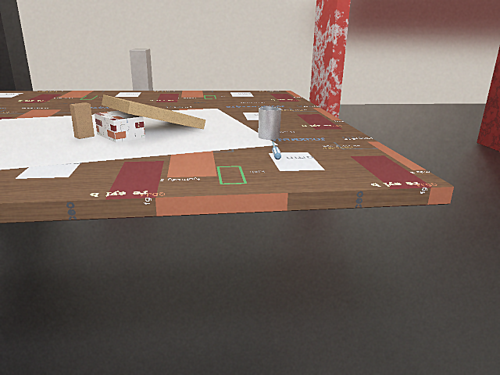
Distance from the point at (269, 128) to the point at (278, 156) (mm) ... 136 millimetres
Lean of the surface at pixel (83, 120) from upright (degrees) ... 0°
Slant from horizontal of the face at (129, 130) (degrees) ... 90°
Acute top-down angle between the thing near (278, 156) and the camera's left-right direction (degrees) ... 88°
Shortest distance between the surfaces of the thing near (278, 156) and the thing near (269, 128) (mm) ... 40 millimetres
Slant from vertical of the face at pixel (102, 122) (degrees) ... 0°
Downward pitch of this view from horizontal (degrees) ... 22°
